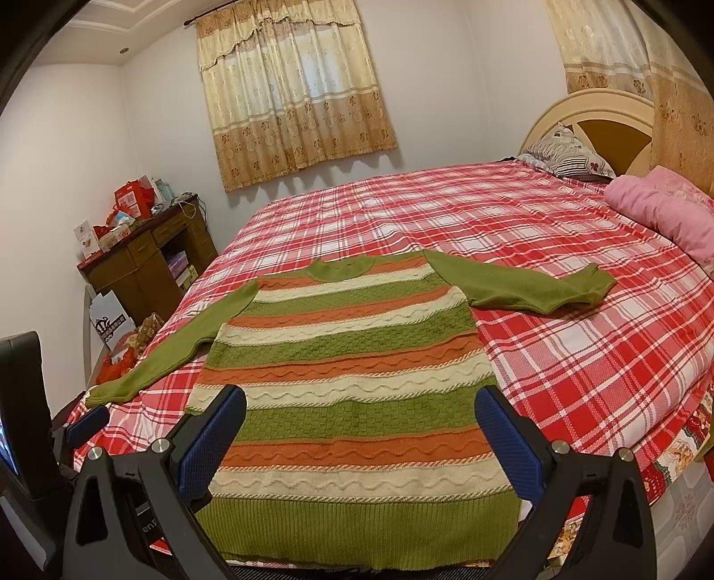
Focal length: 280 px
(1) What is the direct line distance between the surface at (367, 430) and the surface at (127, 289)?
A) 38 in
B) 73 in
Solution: B
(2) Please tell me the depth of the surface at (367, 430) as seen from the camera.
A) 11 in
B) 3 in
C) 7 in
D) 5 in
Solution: A
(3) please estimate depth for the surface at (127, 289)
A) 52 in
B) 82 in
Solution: A
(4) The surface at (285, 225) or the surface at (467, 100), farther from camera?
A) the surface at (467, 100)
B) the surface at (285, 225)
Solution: A
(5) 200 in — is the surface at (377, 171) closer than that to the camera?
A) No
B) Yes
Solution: B
